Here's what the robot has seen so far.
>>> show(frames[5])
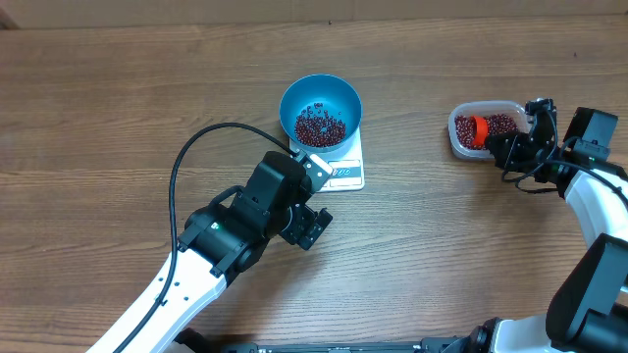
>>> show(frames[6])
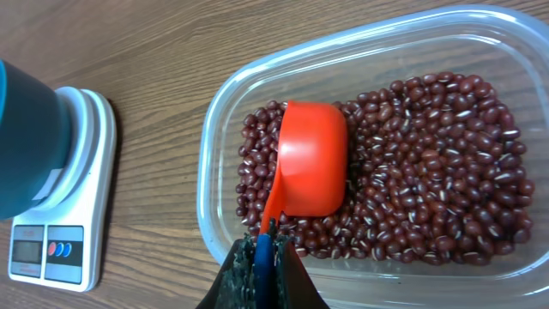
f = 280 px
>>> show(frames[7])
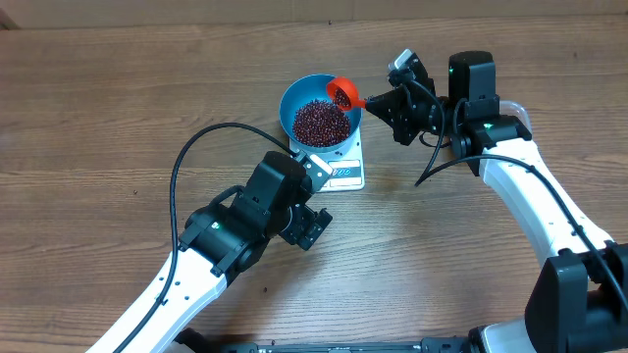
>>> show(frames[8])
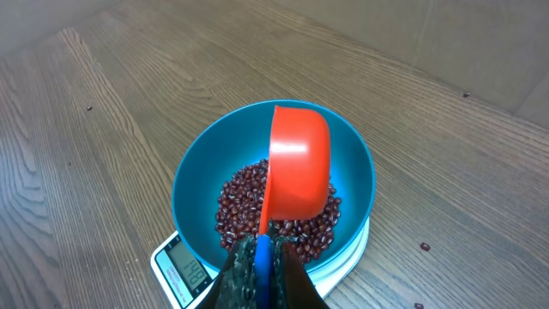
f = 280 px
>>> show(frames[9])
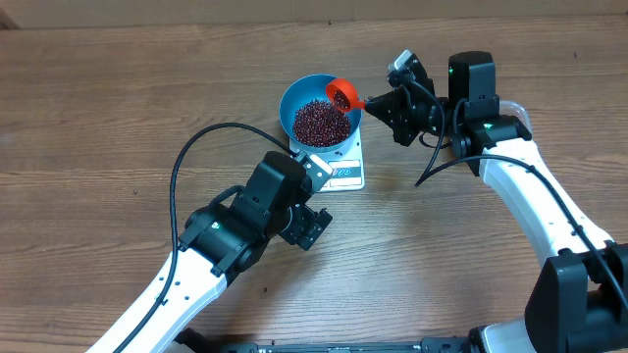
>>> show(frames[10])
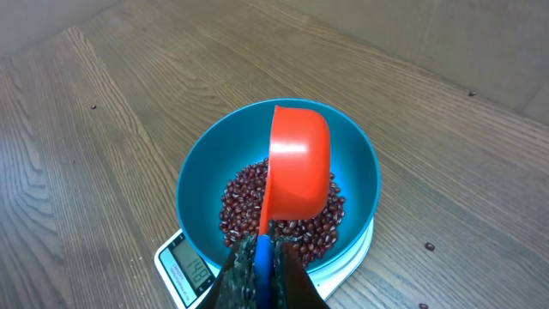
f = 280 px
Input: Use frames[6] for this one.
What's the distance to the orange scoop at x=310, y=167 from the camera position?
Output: ~127 mm
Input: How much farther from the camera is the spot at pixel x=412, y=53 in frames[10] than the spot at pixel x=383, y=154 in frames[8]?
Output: 70 mm
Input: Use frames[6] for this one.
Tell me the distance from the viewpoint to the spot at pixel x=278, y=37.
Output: ~245 mm
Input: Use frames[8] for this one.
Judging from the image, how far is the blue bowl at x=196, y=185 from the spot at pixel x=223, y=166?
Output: ~40 mm
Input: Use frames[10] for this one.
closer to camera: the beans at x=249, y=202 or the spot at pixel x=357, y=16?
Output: The beans at x=249, y=202
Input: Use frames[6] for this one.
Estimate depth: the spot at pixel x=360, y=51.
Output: ~133 mm
